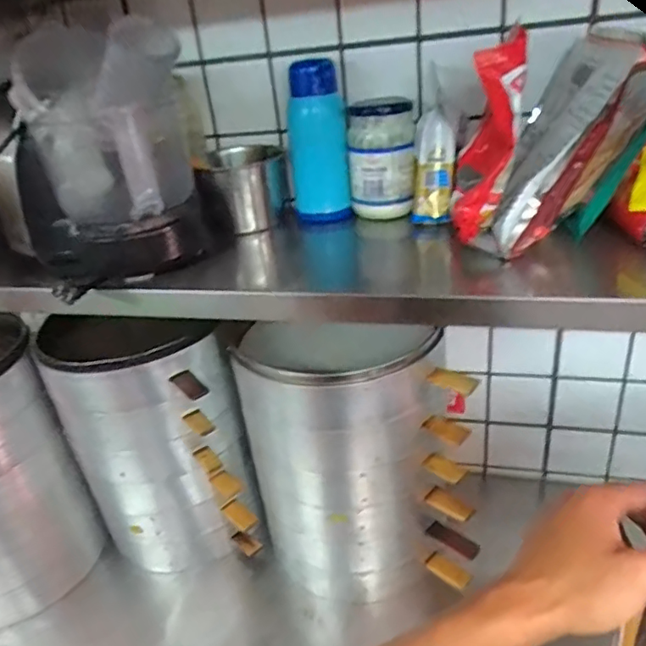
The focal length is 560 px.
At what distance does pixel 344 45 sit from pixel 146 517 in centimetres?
72.5

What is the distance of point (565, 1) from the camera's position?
63.3 cm

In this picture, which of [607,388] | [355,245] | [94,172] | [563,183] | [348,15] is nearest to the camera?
[563,183]

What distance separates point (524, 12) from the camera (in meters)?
0.66

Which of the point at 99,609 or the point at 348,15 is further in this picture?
the point at 99,609

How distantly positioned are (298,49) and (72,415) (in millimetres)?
577

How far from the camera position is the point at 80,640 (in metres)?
0.79

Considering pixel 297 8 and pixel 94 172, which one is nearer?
pixel 94 172

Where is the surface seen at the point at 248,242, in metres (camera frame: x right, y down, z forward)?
(-0.101, -0.109, 0.757)

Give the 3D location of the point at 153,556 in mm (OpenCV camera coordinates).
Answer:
(-265, 366, 874)

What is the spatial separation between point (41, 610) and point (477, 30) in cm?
102.0

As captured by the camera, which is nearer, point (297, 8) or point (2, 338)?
point (297, 8)

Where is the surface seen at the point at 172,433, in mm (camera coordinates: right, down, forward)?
(-208, 153, 772)

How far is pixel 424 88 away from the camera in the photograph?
71.2cm

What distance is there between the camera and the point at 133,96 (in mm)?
580

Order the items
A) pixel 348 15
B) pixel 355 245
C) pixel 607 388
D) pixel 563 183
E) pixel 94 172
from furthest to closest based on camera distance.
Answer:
1. pixel 607 388
2. pixel 355 245
3. pixel 348 15
4. pixel 94 172
5. pixel 563 183

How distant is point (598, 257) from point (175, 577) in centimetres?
77.9

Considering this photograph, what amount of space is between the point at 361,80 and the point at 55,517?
79.1 centimetres

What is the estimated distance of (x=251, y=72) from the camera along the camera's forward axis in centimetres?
78.0

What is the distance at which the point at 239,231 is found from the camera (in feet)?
2.51

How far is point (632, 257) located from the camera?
2.058ft

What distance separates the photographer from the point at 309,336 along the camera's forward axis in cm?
74.6

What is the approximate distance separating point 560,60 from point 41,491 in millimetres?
923
